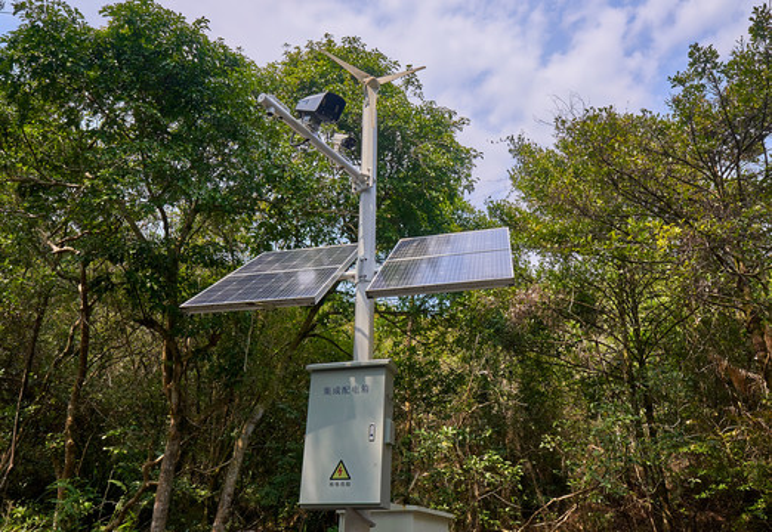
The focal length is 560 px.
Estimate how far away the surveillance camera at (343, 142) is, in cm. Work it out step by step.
Edges: (330, 141), (356, 141)
True size ~ 25.7 cm
Apparent size = 356 - 330 = 26 px
Distance from the camera = focal length * true size / apparent size = 560 * 25.7 / 26 = 553.5 cm
